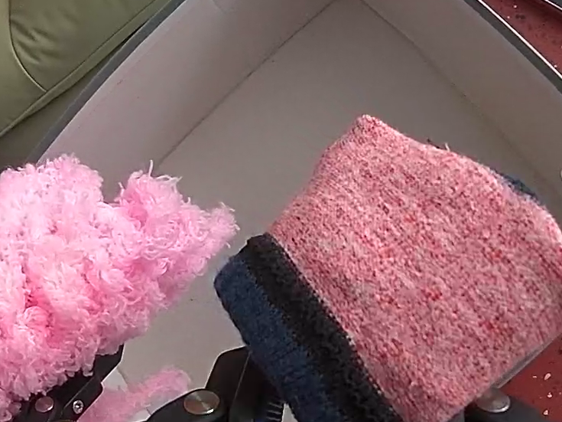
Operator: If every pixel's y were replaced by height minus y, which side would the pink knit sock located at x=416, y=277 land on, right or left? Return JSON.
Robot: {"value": "right"}
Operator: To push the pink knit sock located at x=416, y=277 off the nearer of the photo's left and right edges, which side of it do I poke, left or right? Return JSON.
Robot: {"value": "left"}
